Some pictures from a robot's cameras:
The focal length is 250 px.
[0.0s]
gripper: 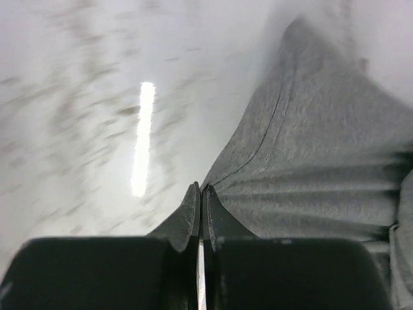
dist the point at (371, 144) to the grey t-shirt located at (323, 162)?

2.0 inches

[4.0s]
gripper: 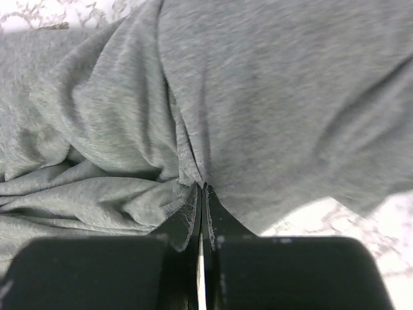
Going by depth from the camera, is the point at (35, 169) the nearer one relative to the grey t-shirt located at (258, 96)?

no

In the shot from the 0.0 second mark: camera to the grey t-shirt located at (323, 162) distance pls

10.3 inches

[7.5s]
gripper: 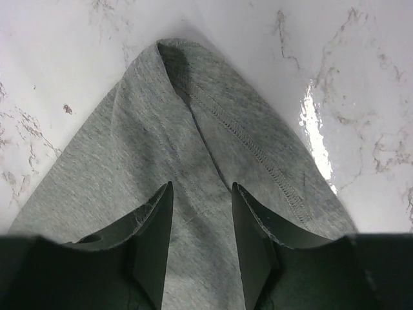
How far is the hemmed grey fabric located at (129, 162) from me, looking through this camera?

6.2 inches

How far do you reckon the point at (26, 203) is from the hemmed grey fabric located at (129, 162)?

5.1 inches

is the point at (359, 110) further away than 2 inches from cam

yes

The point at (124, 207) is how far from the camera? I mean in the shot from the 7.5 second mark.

6.9 inches

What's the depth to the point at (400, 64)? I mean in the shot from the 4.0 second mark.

5.9 inches

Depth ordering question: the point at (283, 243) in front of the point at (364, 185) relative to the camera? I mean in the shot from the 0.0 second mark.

yes

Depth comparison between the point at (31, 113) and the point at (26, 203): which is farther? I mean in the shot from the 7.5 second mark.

the point at (26, 203)

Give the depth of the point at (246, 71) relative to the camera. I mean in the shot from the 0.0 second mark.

9.8 inches

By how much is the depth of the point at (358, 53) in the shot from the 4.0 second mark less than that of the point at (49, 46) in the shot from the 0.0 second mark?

4.0 inches

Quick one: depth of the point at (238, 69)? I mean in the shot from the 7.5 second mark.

5.2 inches

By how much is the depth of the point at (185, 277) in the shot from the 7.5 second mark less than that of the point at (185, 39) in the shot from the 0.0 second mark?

2.2 inches

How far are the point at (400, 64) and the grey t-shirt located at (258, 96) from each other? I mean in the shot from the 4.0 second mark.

3.4 inches

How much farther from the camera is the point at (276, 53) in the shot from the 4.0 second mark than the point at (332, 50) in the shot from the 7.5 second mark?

1.0 inches

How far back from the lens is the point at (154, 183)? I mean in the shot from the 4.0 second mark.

6.5 inches

